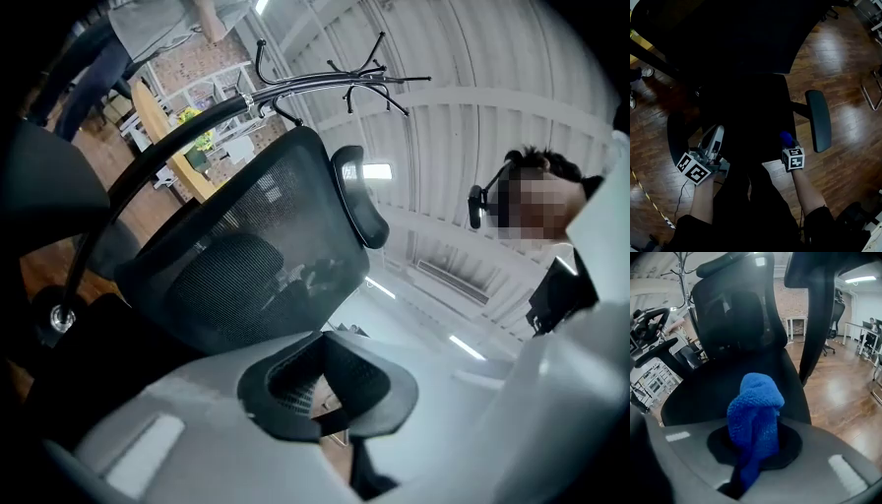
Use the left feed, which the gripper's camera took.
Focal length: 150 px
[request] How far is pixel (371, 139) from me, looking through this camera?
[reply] 162.8 cm from the camera.
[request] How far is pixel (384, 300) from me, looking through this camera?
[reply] 347.6 cm from the camera.
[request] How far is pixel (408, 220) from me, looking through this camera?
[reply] 200.1 cm from the camera.
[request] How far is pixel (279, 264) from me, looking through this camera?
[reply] 29.8 cm from the camera.
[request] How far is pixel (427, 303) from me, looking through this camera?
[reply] 243.9 cm from the camera.
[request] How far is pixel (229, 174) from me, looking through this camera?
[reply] 183.0 cm from the camera.
